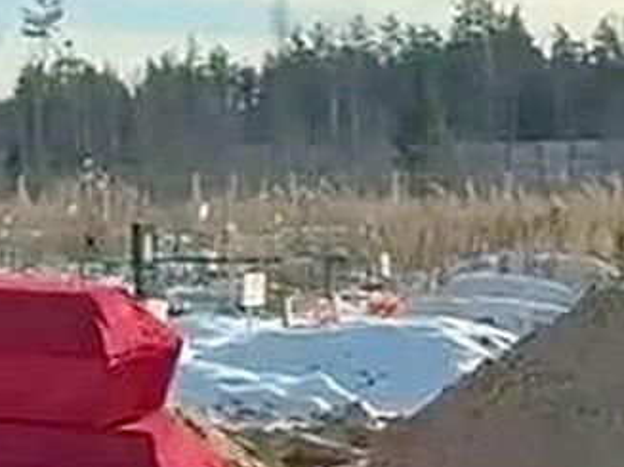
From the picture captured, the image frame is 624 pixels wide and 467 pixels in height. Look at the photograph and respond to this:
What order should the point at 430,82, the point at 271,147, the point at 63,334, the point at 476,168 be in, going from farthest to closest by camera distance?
the point at 430,82 > the point at 271,147 > the point at 476,168 > the point at 63,334

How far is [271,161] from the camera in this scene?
1739 inches

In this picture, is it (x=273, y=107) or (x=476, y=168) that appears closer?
(x=476, y=168)

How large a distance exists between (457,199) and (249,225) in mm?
2244

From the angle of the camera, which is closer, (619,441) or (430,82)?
(619,441)

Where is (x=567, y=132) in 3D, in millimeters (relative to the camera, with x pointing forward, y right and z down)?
(60333, 6756, -2667)

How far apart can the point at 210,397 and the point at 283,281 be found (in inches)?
292

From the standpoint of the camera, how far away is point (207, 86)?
199 feet

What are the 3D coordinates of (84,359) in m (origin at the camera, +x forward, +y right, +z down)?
(6.35, -0.63, 0.35)

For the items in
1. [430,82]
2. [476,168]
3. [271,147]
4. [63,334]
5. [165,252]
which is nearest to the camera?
[63,334]

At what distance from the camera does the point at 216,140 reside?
5300cm

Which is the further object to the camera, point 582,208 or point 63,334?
point 582,208

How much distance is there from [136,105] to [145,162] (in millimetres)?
13095

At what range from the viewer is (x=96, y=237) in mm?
21703

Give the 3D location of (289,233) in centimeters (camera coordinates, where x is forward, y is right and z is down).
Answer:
(2286, -23, 0)

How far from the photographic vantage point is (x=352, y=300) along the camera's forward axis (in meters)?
17.6

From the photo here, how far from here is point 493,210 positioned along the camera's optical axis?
71.8 ft

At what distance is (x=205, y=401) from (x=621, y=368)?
190 inches

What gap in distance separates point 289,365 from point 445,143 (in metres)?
36.7

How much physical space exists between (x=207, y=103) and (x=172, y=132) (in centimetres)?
533

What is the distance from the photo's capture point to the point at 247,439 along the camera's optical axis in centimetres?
932

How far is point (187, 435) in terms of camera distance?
6.81 m

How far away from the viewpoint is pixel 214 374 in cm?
1260
